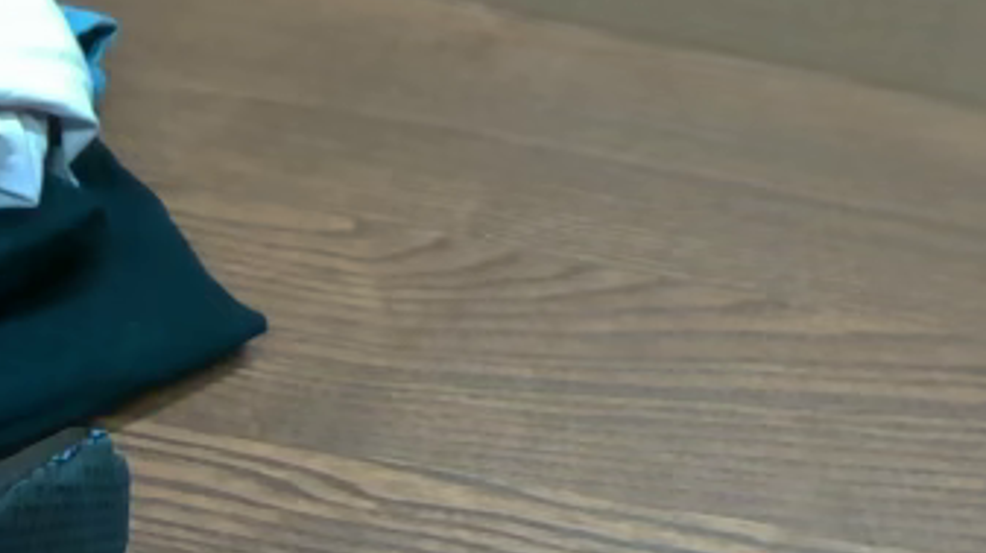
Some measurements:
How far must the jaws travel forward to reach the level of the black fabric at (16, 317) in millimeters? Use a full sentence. Looking down the gripper's axis, the fingertips are behind the black fabric at (16, 317) by 156 mm.
